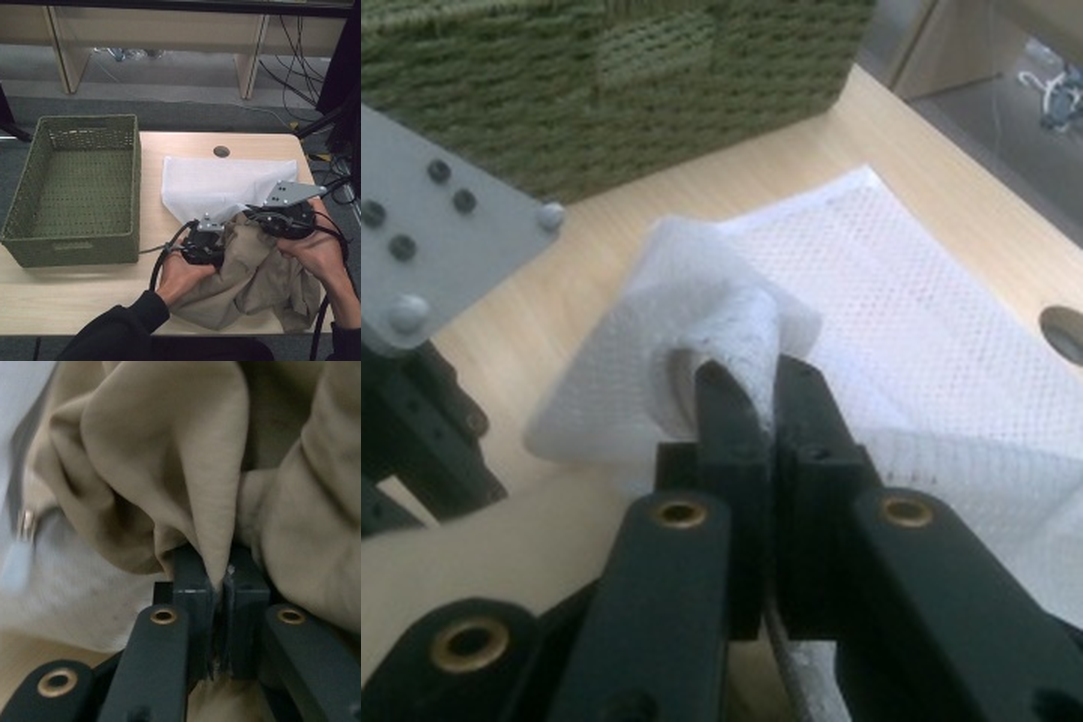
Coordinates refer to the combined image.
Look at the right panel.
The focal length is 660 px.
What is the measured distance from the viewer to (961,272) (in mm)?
407

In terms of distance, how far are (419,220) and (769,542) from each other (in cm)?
8.2

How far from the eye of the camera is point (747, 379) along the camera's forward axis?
0.317ft

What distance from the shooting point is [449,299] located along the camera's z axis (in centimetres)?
11.3

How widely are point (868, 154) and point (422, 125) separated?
311mm

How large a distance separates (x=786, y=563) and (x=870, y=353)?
28.5 cm

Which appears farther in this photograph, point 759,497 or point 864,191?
point 864,191

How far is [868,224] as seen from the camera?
415 millimetres

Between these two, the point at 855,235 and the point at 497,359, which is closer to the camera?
the point at 497,359

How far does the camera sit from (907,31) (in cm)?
165.6

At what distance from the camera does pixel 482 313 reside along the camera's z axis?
0.313 meters

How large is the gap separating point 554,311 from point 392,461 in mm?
163

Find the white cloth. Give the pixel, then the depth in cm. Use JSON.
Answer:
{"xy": [961, 395], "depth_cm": 35.6}

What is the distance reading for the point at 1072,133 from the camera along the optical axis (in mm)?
2007

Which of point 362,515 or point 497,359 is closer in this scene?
point 362,515

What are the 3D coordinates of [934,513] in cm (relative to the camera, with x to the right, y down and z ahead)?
(2.3, 1.6, 7.1)

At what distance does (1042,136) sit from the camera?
1.955 meters

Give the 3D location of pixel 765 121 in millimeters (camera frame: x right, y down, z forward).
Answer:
(29, -162, 443)
